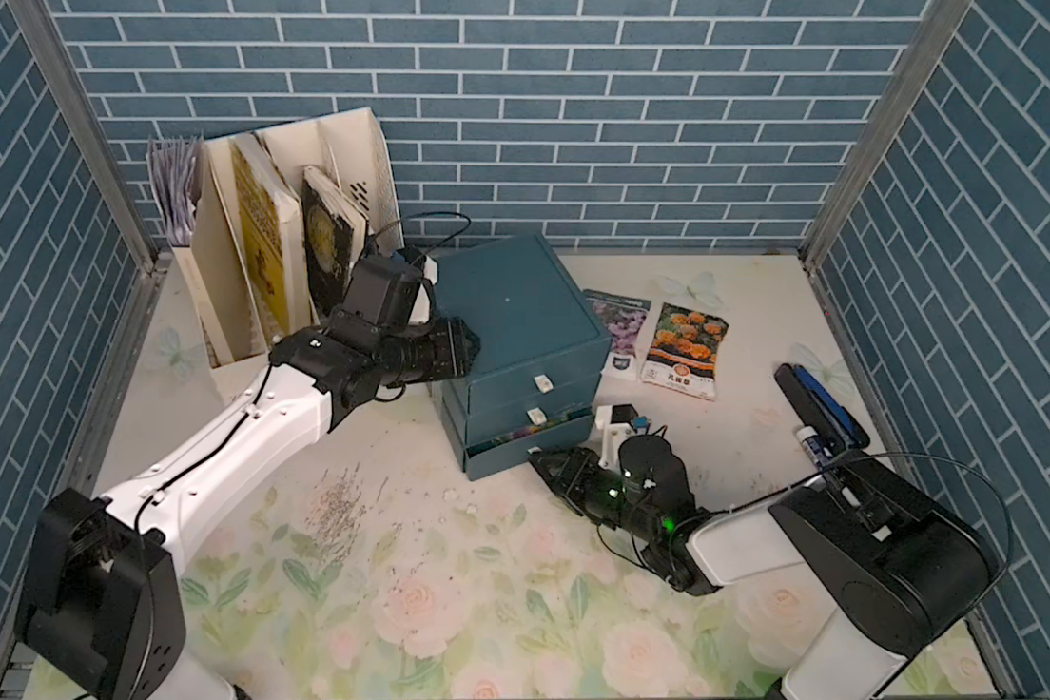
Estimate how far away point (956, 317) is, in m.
0.927
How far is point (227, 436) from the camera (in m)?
0.513
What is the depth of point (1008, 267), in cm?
83.7
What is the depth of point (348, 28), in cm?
95.5
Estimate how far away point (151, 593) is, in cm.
42.3
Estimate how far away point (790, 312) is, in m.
1.186
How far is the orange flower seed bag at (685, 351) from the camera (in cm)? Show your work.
Edge pixels: (649, 340), (721, 362)
Physical span ≈ 11.4 cm
Span in pixels = sqrt((721 - 649)^2 + (362 - 340)^2) = 75 px
Focal length ≈ 700 px
Depth = focal length * physical span / span in pixels = 700 * 11.4 / 75 = 106.4 cm
